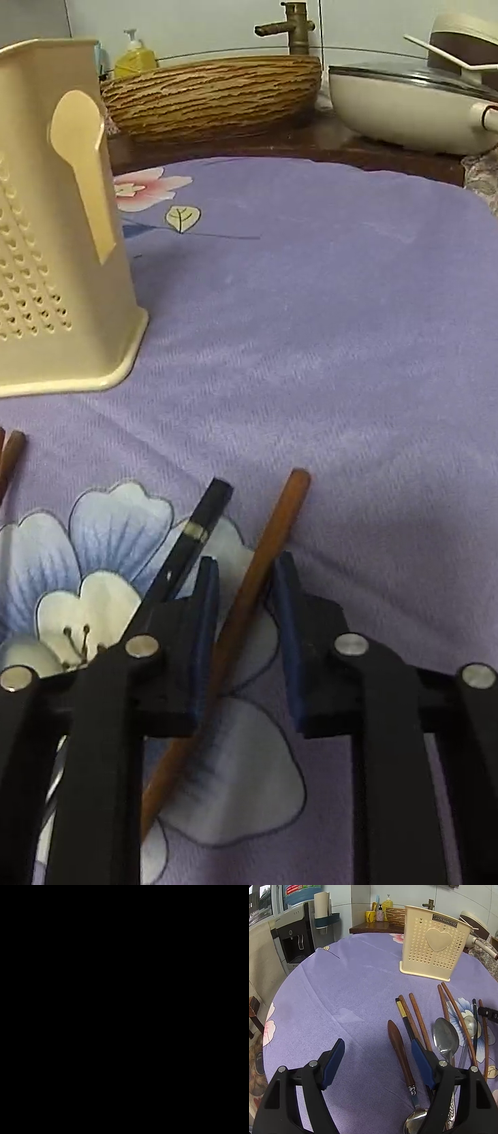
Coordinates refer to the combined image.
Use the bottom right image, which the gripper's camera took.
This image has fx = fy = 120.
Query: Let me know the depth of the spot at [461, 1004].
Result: 19.5 cm
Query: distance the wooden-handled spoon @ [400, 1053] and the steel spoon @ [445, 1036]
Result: 6.5 cm
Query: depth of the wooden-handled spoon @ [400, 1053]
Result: 13.6 cm
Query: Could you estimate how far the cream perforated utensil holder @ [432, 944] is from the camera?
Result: 18.7 cm
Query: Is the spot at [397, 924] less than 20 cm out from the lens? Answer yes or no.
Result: no
